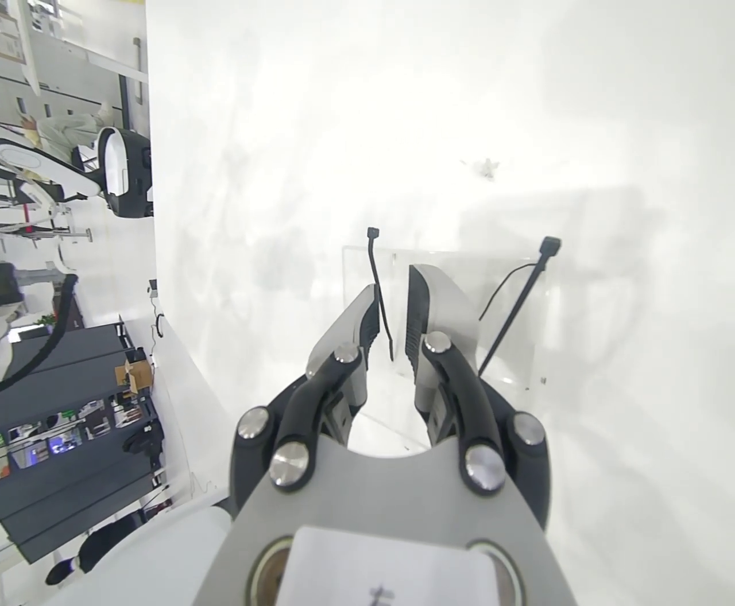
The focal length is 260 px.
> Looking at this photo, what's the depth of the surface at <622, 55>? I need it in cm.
Close to 9.2 centimeters.
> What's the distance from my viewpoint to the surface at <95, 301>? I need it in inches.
It's roughly 178.3 inches from the lens.
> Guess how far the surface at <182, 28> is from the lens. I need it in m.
It's 0.285 meters away.
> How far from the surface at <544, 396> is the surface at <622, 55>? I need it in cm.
Estimated: 14.0 centimeters.
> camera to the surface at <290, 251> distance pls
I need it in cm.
Somewhere near 22.4 centimeters.
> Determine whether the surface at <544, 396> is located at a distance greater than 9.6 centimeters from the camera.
yes
